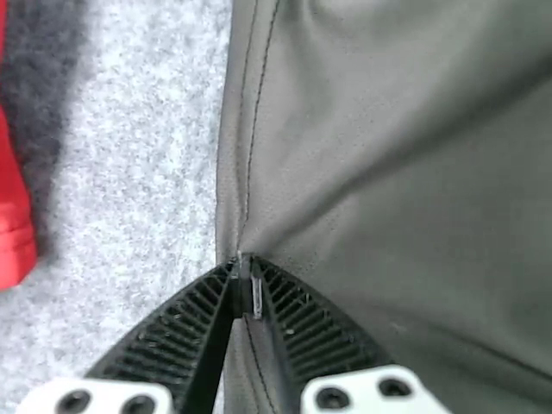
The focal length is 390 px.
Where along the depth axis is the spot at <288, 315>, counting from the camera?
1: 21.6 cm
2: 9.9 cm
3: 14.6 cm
2
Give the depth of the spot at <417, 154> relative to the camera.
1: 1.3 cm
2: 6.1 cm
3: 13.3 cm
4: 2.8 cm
3
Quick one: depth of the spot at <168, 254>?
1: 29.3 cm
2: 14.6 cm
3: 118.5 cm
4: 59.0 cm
2
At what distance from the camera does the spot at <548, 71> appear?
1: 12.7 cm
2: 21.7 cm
1
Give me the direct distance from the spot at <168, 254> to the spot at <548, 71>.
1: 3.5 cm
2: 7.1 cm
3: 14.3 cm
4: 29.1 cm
3
